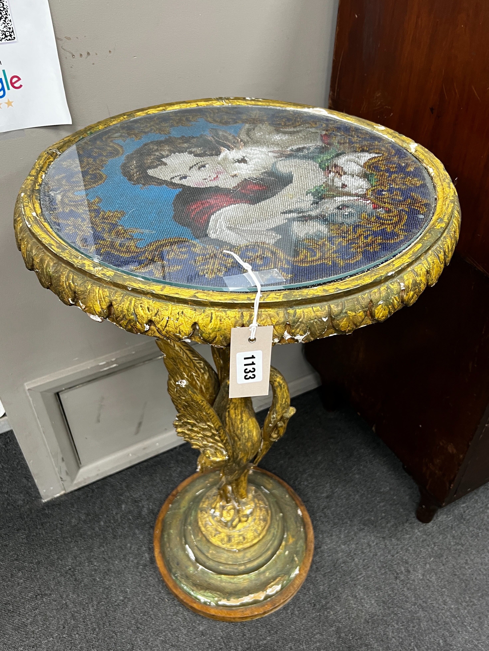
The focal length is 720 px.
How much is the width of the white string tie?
approximately 4 mm
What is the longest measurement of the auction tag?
approximately 71 mm
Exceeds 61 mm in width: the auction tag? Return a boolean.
false
